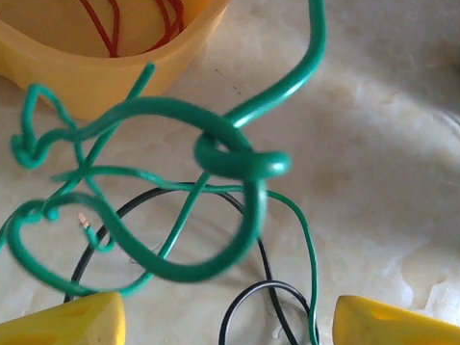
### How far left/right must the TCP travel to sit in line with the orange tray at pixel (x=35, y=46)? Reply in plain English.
2.9 inches to the left or so.

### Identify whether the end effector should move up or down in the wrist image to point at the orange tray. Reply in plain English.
The answer is up.

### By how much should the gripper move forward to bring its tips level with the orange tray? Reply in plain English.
The orange tray is 3.1 inches ahead.

